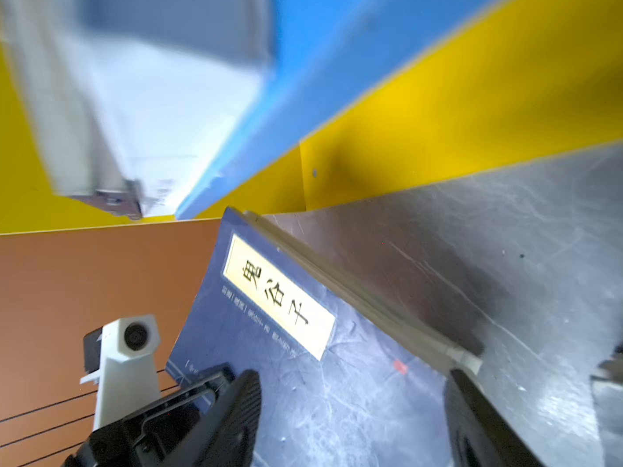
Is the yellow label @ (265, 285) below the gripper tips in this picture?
no
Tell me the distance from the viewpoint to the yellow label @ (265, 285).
around 0.19 meters
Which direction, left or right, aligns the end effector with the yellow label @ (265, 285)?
left
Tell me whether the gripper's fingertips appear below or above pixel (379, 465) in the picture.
above
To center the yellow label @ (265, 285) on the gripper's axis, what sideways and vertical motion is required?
left: 0.05 meters, down: 0.04 meters
